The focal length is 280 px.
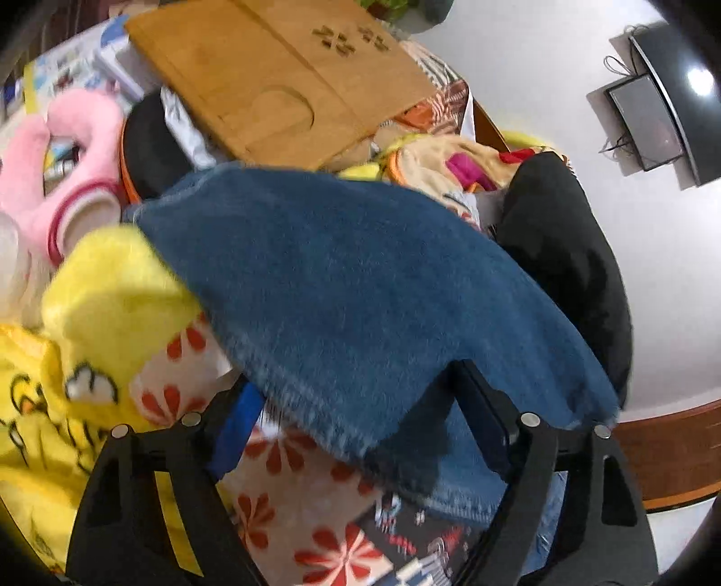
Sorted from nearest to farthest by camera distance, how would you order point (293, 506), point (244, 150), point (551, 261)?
point (293, 506) → point (551, 261) → point (244, 150)

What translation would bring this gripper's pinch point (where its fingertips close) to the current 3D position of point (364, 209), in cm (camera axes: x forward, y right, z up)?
(0.2, 0.2, 7.5)

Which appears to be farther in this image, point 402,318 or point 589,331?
point 589,331

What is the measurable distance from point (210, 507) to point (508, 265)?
18.0 centimetres

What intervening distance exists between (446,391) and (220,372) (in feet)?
0.307

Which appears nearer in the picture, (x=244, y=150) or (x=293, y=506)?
(x=293, y=506)

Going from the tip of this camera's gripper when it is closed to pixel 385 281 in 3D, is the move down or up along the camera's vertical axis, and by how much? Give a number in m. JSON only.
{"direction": "up", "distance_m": 0.039}

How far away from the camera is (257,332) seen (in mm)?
96

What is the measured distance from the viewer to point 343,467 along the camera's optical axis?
3.55 inches

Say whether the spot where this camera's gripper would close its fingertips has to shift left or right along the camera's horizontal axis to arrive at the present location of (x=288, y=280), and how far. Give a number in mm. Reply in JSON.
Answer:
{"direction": "left", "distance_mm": 29}

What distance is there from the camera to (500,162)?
1.435ft

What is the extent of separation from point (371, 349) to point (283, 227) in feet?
0.218

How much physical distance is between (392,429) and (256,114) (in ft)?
0.896

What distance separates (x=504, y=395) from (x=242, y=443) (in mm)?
90

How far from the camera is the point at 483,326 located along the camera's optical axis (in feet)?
0.420

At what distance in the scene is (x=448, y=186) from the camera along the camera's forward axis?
0.269 m

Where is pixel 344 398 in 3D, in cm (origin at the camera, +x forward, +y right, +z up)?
(9.2, -0.6, -3.8)

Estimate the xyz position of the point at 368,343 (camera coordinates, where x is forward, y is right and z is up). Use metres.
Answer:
(0.106, 0.003, -0.020)

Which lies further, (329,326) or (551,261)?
(551,261)

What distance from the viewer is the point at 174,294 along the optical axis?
0.336 ft

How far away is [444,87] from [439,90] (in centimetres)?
1.9

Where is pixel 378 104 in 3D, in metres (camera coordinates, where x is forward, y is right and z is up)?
(0.324, 0.024, 0.262)

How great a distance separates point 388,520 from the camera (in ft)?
0.282

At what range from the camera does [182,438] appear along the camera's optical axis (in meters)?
0.058

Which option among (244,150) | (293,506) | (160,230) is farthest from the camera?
(244,150)

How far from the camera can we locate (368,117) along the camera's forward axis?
0.304m

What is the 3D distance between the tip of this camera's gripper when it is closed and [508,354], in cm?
8.0
